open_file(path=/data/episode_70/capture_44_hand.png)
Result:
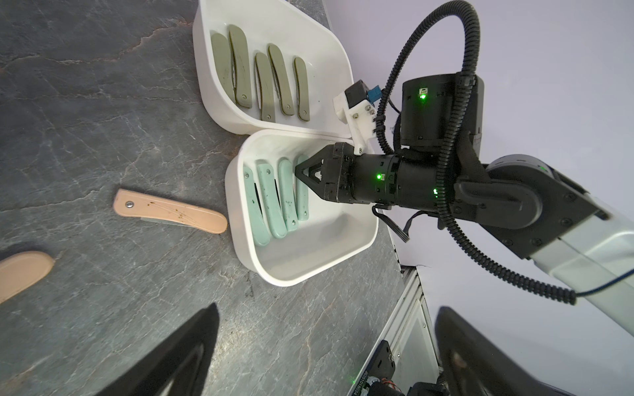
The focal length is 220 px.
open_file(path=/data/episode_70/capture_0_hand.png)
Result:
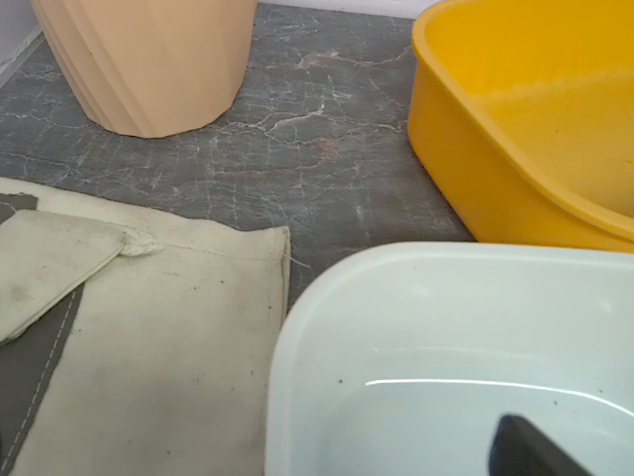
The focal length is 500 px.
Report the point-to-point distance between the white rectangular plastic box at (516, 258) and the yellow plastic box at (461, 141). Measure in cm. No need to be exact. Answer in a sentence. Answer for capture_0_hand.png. Between the white rectangular plastic box at (516, 258) and the yellow plastic box at (461, 141), the distance is 7 centimeters.
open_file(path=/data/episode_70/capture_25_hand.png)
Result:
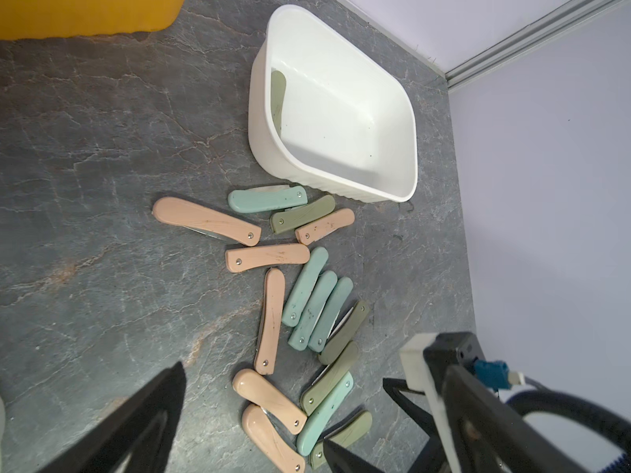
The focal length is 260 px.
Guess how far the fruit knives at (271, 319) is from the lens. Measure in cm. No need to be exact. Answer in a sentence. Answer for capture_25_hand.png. The fruit knives at (271, 319) lie at roughly 28 centimeters from the camera.
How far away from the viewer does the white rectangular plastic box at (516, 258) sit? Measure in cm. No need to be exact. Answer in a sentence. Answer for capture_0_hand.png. Judging by eye, the white rectangular plastic box at (516, 258) is 18 centimeters from the camera.
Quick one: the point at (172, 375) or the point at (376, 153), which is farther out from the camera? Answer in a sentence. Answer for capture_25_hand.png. Measured from the camera, the farther of the point at (376, 153) and the point at (172, 375) is the point at (376, 153).
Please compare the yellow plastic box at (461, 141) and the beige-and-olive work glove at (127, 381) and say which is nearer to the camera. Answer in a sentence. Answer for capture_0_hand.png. Between the yellow plastic box at (461, 141) and the beige-and-olive work glove at (127, 381), the one more in the foreground is the beige-and-olive work glove.
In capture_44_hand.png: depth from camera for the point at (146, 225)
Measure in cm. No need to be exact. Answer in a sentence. The point at (146, 225) lies at roughly 21 centimeters from the camera.
